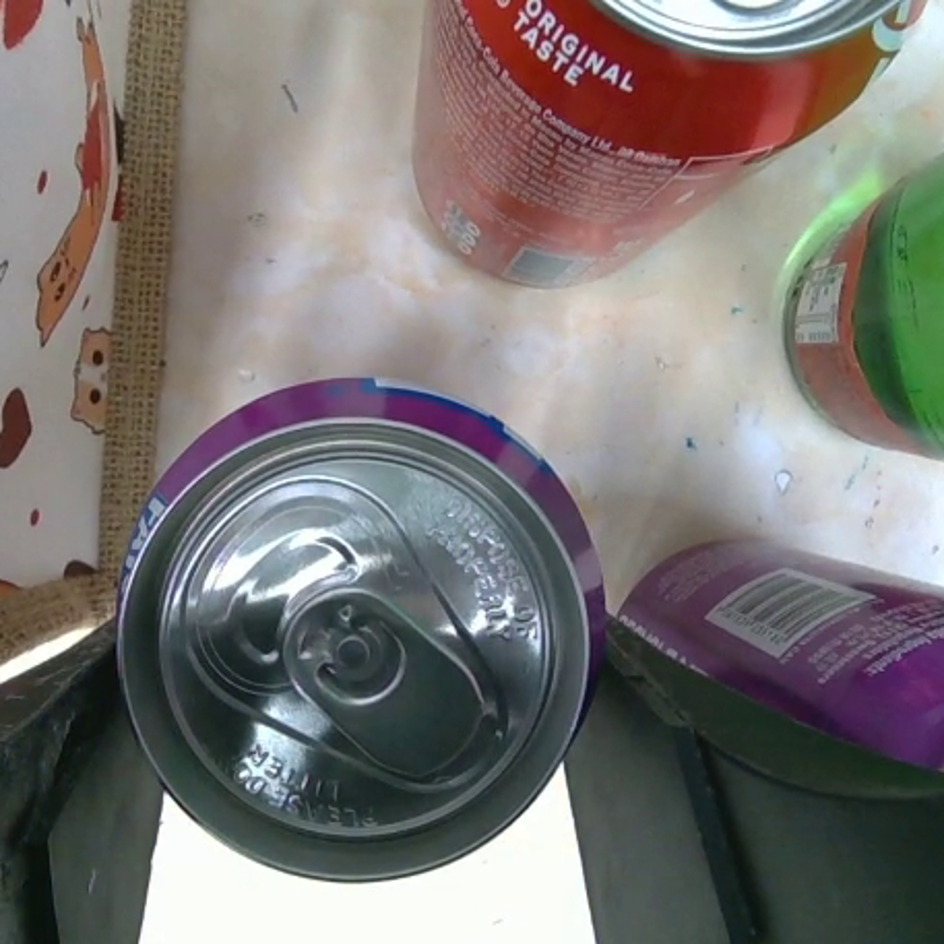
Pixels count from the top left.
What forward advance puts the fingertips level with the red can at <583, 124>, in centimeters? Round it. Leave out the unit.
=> 2
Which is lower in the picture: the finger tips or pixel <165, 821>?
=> pixel <165, 821>
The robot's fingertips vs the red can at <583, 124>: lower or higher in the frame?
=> lower
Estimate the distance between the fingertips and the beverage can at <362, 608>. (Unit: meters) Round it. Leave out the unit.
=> 0.05
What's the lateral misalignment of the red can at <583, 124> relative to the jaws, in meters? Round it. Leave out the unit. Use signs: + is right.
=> +0.03
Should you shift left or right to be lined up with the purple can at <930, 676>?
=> right
